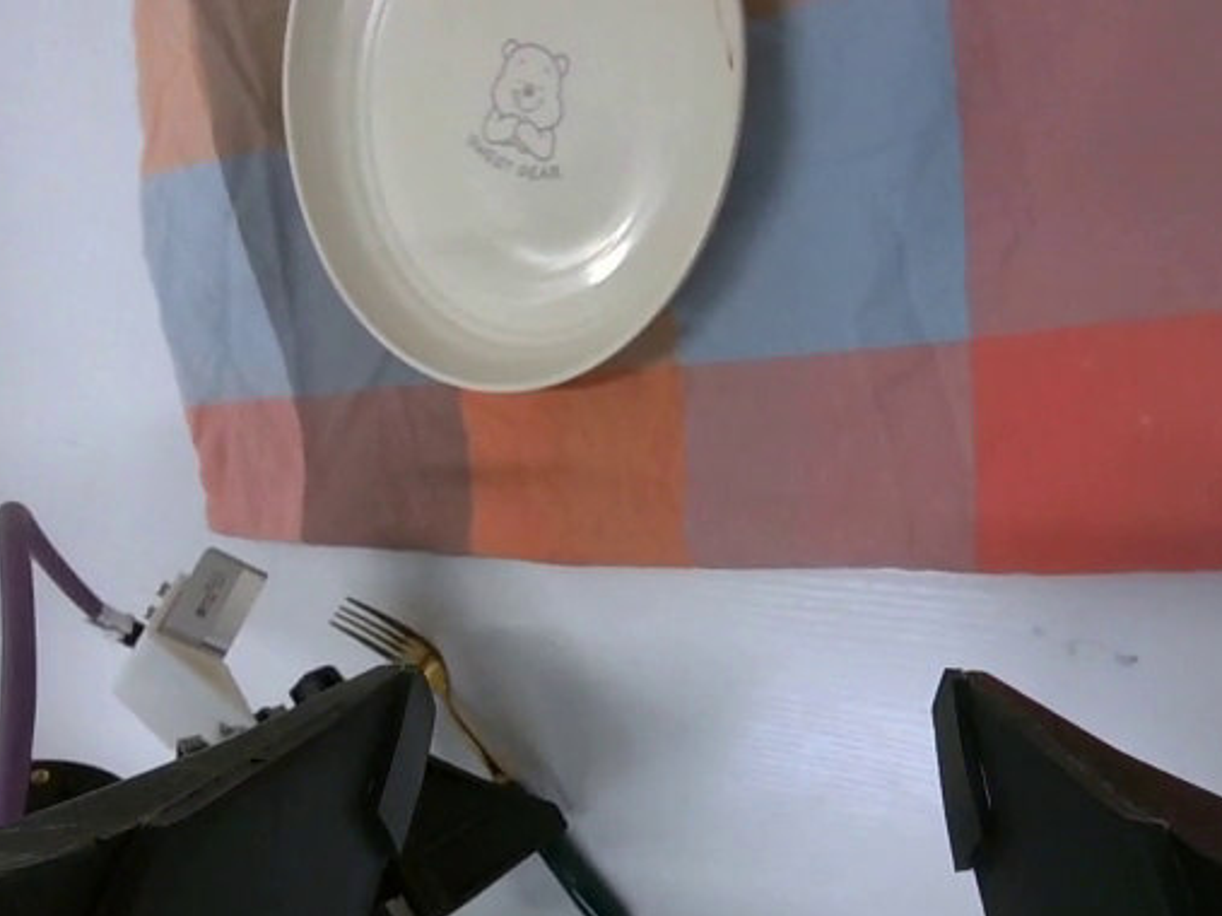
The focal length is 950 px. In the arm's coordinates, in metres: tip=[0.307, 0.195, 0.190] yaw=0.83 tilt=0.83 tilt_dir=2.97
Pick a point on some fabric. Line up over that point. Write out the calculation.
Fabric: at (1023, 278)
Going straight down, the gripper lands at: (978, 543)
Offset right in the picture ≈ 0.010 m
Offset up in the picture ≈ 0.078 m
Picture right, in the arm's axes = (cos(yaw), sin(yaw)) = (cos(0.83), sin(0.83)) = (0.675, 0.738)
Picture up, in the arm's axes = (-sin(yaw), cos(yaw)) = (-0.738, 0.675)
Move = offset right × picture right + offset up × picture up = 0.010 × (0.675, 0.738) + 0.078 × (-0.738, 0.675) = (-0.051, 0.060) m
New position = tip + move = (0.307, 0.195) + (-0.051, 0.060) = (0.256, 0.255) m
Distance to move = √((-0.051)² + 0.060²) = 0.079 m
Lined up before moving (within 0.02 m)? 0.079 ≥ 0.02, so no
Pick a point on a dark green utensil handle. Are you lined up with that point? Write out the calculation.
Dark green utensil handle: at (574, 868)
Going straight down, the gripper lands at: (978, 543)
Offset right in the picture ≈ -0.165 m
Offset up in the picture ≈ -0.155 m
Picture right, in the arm's axes = (cos(yaw), sin(yaw)) = (cos(0.83), sin(0.83)) = (0.675, 0.738)
Picture up, in the arm's axes = (-sin(yaw), cos(yaw)) = (-0.738, 0.675)
Move = offset right × picture right + offset up × picture up = -0.165 × (0.675, 0.738) + (-0.155) × (-0.738, 0.675) = (0.003, -0.226) m
New position = tip + move = (0.307, 0.195) + (0.003, -0.226) = (0.310, -0.031) m
Distance to move = √(0.003² + (-0.226)²) = 0.226 m
Lined up (within 0.02 m)? 0.226 ≥ 0.02, so no
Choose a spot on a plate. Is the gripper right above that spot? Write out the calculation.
Plate: at (514, 162)
Going straight down, the gripper lands at: (978, 543)
Offset right in the picture ≈ -0.172 m
Offset up in the picture ≈ 0.127 m
Picture right, in the arm's axes = (cos(yaw), sin(yaw)) = (cos(0.83), sin(0.83)) = (0.675, 0.738)
Picture up, in the arm's axes = (-sin(yaw), cos(yaw)) = (-0.738, 0.675)
Move = offset right × picture right + offset up × picture up = -0.172 × (0.675, 0.738) + 0.127 × (-0.738, 0.675) = (-0.210, -0.041) m
New position = tip + move = (0.307, 0.195) + (-0.210, -0.041) = (0.097, 0.154) m
Distance to move = √((-0.210)² + (-0.041)²) = 0.214 m
Lined up (within 0.02 m)? 0.214 ≥ 0.02, so no
